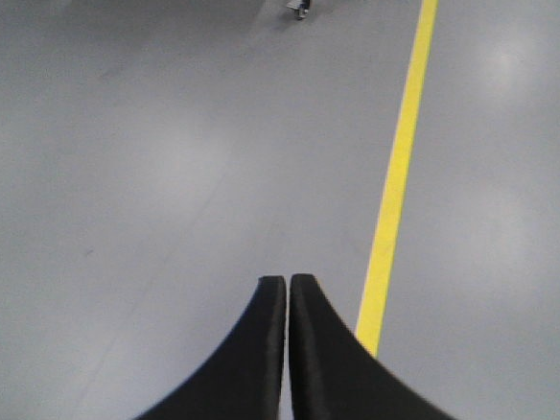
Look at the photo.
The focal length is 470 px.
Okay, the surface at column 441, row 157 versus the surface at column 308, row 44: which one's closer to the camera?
The surface at column 441, row 157
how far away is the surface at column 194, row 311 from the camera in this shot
About 1.2 meters
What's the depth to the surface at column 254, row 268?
About 1.3 meters
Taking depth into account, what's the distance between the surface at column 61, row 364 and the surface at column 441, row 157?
About 1.2 meters
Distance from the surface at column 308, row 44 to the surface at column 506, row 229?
About 1.0 meters
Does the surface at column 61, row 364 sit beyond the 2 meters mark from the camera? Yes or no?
No
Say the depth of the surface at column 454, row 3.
About 1.9 meters
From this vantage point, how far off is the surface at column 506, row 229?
About 1.3 meters
